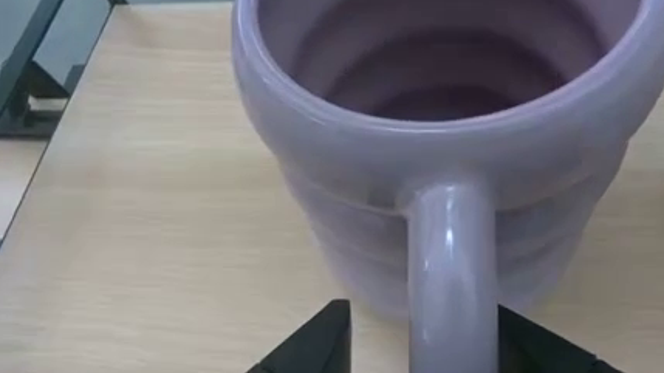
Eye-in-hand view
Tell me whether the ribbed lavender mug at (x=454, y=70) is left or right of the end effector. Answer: right
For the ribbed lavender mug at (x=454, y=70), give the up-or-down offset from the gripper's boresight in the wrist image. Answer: up 1.9 inches
